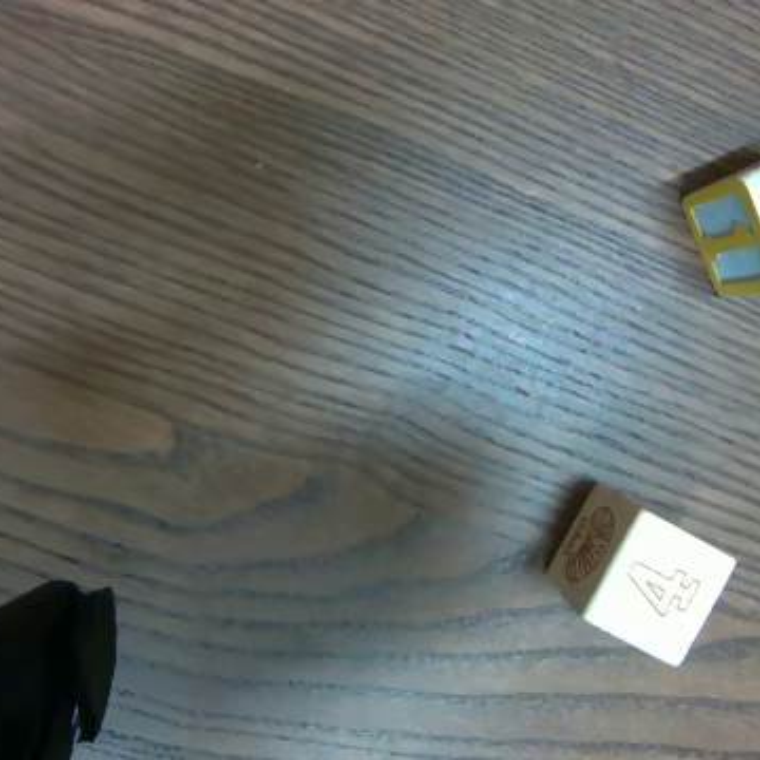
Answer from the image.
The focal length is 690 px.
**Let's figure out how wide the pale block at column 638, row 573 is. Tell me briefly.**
38 millimetres wide.

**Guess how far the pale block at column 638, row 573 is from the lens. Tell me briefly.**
Looks like 162 millimetres.

